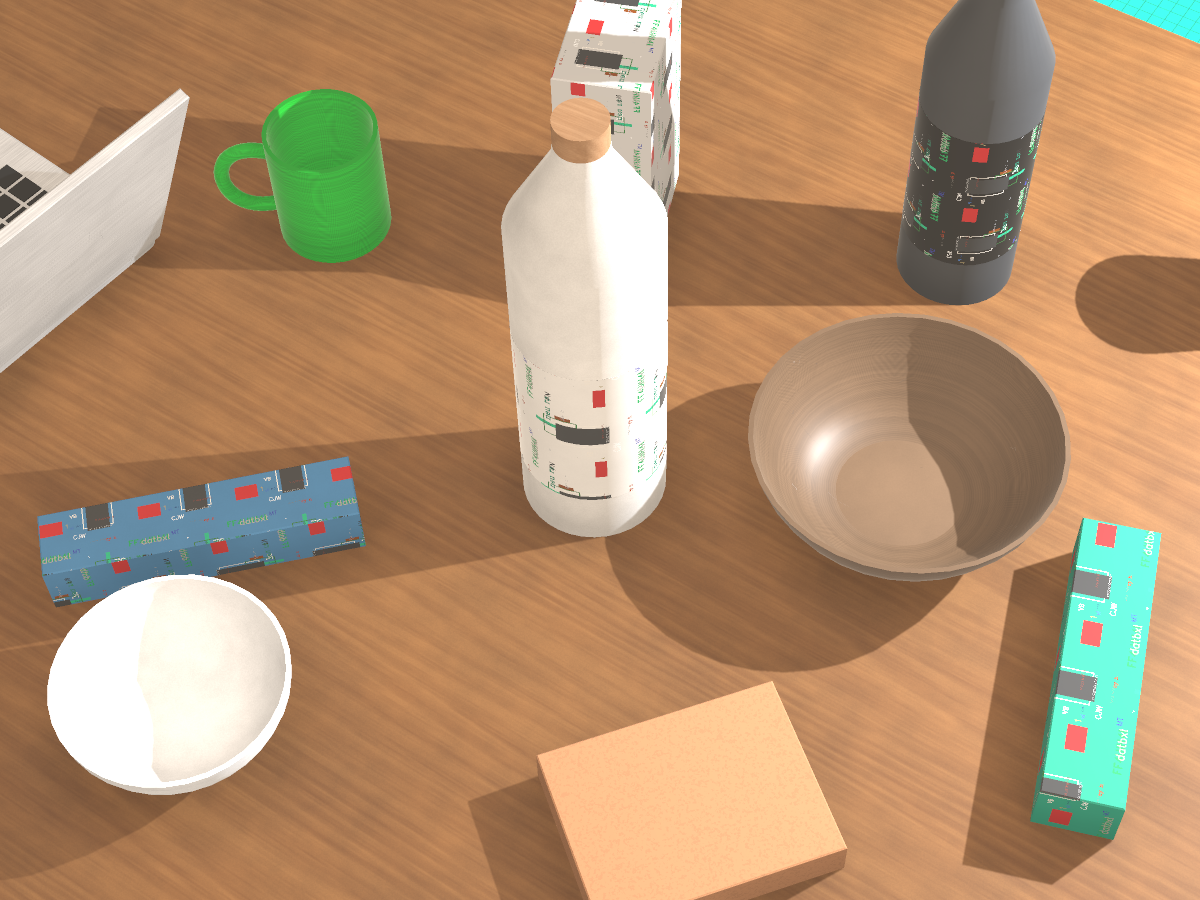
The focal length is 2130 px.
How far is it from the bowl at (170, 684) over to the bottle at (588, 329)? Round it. My estimate is 0.3m.
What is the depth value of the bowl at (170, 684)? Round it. The bowl at (170, 684) sits about 1.2m away.
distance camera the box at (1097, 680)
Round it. 1.2m from the camera.
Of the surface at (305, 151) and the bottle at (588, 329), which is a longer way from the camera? That's the surface at (305, 151).
